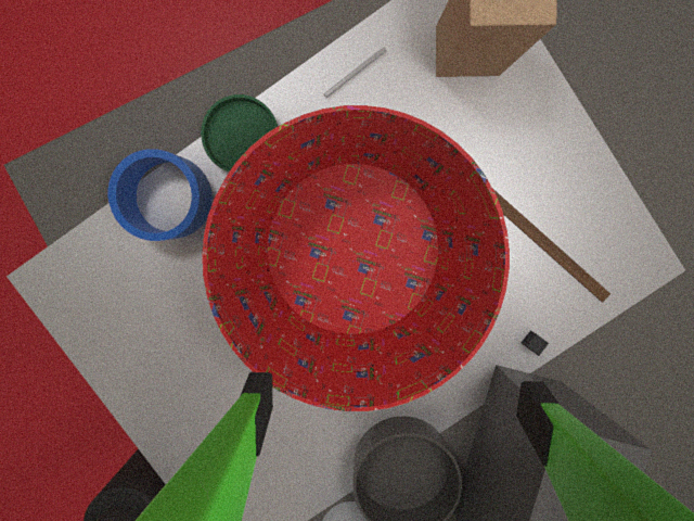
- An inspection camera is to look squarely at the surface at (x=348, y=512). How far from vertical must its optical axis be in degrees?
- 89°.
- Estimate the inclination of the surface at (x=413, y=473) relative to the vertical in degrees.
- 90°.
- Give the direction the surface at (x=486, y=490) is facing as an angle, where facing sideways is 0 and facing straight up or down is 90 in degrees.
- 0°.
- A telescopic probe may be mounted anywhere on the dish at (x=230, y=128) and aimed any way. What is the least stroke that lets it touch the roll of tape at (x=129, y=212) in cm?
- 1.7 cm.
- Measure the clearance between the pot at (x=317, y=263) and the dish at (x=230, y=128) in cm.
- 3.1 cm.
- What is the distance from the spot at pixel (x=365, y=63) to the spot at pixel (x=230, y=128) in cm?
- 16.2 cm.
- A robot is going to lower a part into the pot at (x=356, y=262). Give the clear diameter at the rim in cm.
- 24.3 cm.
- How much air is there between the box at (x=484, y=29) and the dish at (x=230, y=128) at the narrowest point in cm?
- 17.8 cm.
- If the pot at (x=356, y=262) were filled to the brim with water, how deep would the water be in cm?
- 14.4 cm.
